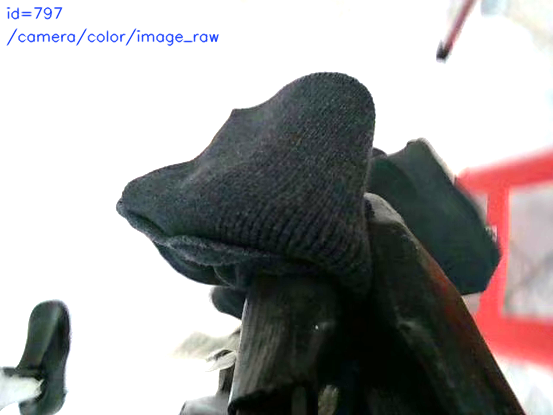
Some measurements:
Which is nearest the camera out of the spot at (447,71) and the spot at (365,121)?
The spot at (365,121).
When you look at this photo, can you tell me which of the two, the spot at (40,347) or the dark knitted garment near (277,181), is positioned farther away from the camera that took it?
The spot at (40,347).
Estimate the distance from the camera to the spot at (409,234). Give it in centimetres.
Approx. 6.7 cm.
